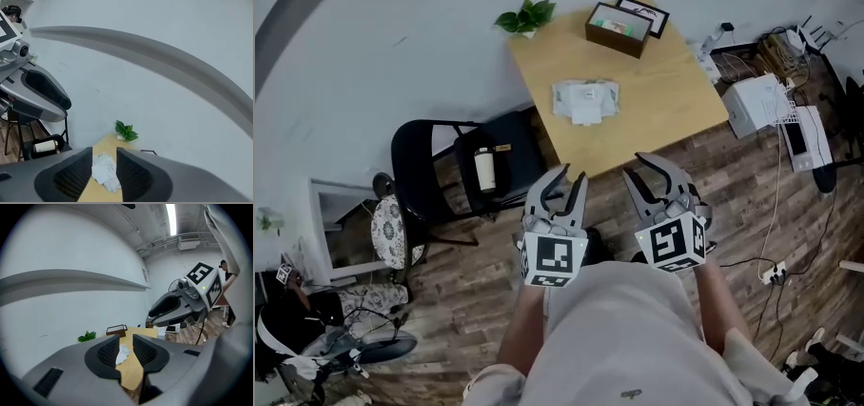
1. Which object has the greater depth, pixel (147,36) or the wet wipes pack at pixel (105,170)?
Pixel (147,36).
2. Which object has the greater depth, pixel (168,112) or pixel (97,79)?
Pixel (97,79).
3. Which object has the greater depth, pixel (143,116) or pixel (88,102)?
Pixel (88,102).
